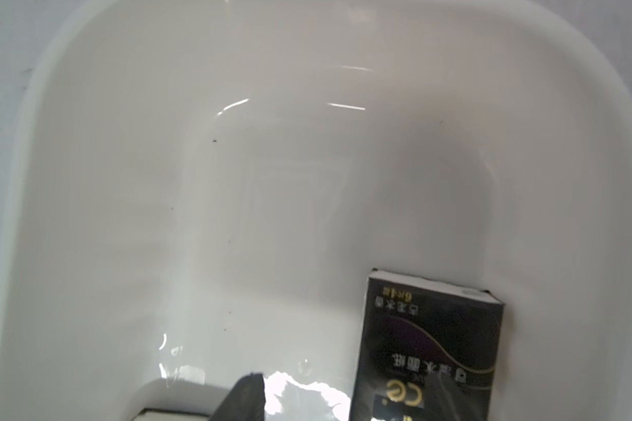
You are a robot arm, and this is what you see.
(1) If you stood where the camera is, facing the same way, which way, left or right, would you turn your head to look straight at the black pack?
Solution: right
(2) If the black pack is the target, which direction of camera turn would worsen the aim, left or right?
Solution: left
